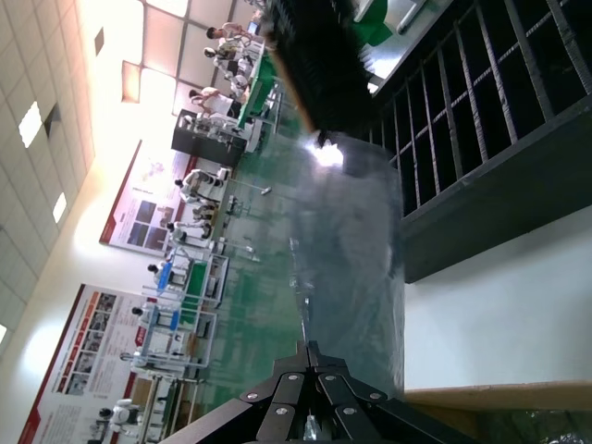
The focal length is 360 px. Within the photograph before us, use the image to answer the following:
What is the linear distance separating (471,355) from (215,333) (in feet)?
21.258

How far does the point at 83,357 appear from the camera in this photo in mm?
6791

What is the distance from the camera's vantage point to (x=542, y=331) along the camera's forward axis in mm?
427

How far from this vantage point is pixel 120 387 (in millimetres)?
6865

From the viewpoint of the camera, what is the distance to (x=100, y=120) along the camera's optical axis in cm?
793.4

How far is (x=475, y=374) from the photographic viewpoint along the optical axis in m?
0.490

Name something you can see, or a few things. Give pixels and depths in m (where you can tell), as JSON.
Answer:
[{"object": "box", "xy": [499, 397], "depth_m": 0.325}, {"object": "black container", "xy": [481, 157]}, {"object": "translucent packaging", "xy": [351, 259]}, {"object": "graphics card", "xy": [318, 69]}]

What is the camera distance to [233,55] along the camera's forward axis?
5890mm

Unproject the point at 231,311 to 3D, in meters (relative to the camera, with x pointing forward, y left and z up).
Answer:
(5.804, 0.988, -1.454)

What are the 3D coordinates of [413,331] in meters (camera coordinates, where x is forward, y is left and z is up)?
(0.630, -0.210, -0.194)

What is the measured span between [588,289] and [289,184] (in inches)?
170.75

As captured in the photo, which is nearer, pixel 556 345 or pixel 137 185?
pixel 556 345

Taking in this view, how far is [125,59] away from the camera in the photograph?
824.5 centimetres

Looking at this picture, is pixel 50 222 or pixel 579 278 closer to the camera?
pixel 579 278

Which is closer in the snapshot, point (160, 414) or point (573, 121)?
point (573, 121)

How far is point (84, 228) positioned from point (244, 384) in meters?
5.381

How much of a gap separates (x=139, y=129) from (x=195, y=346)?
5305 mm

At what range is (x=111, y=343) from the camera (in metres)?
7.031
